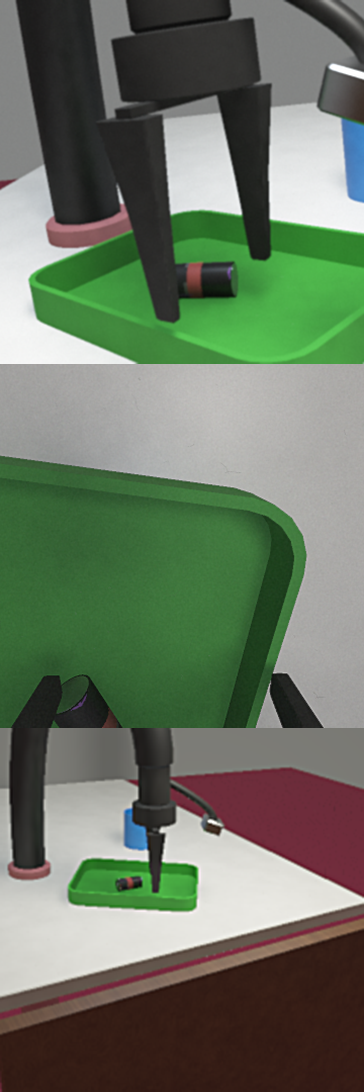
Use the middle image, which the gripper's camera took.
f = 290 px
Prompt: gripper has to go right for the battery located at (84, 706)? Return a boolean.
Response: false

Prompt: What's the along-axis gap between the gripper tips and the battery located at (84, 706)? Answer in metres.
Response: approximately 0.010 metres

